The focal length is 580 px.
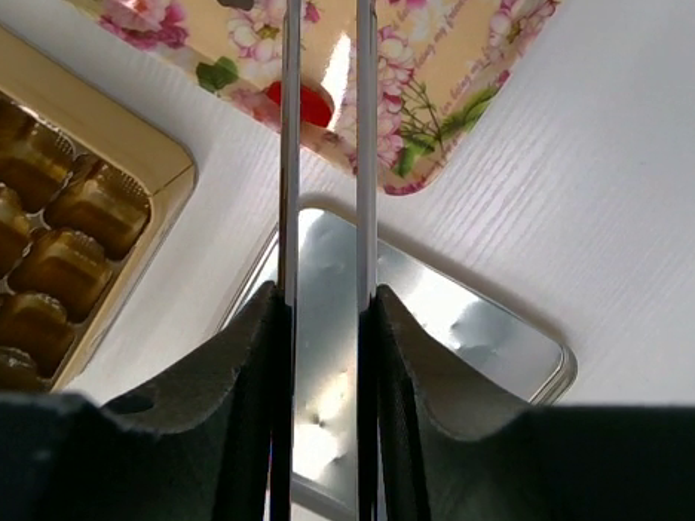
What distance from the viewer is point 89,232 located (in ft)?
0.914

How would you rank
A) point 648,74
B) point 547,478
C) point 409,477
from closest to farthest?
point 547,478 → point 409,477 → point 648,74

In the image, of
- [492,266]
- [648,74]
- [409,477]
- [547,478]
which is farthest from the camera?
[492,266]

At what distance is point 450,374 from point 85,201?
0.261 m

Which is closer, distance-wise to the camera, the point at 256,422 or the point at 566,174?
the point at 256,422

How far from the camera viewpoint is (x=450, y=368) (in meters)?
0.093

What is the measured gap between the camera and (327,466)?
0.379 meters

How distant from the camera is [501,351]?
334 millimetres

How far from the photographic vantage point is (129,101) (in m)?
0.290

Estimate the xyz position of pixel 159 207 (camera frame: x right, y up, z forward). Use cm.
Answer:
(-8.4, 2.4, 25.9)

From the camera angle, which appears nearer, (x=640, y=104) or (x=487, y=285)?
(x=640, y=104)

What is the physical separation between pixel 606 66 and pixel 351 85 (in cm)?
11.9

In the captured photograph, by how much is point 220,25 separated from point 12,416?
0.875 feet

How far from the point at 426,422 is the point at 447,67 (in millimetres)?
234

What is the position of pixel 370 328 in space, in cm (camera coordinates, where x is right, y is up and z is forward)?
(0.5, -1.6, 13.6)

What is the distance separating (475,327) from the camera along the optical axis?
1.078ft

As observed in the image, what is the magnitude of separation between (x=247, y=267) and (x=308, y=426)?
0.367ft

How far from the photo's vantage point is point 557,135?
0.920 feet

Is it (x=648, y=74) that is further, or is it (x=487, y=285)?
(x=487, y=285)

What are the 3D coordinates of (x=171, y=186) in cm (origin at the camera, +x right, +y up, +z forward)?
(-8.3, 3.5, 27.0)

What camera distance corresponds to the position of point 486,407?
0.076 m

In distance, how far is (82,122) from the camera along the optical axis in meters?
0.250
